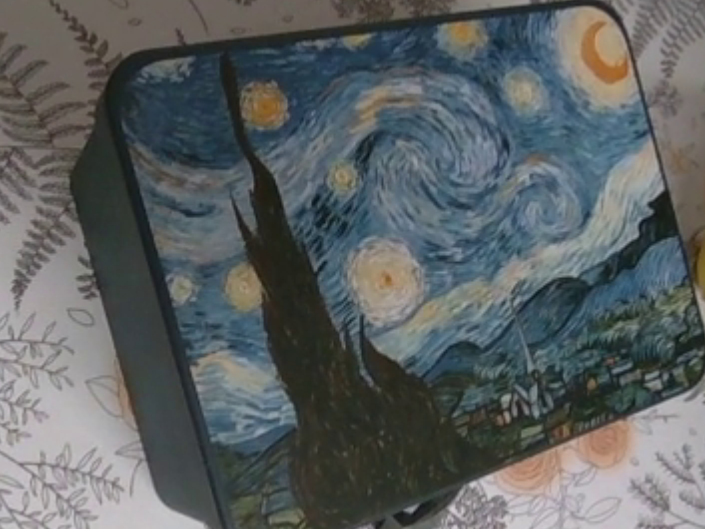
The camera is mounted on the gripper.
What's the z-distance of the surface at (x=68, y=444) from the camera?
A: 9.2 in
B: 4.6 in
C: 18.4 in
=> A
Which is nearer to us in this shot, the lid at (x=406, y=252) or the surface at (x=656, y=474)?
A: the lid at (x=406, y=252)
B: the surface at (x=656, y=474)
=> A
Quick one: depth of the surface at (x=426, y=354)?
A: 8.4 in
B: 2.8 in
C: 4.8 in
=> A
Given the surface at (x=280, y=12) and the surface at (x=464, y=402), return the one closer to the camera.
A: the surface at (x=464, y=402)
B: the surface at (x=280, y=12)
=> A
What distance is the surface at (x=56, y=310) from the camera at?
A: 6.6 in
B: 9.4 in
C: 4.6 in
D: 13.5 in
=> B
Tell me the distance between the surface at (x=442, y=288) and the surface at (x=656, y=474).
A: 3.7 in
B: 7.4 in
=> B
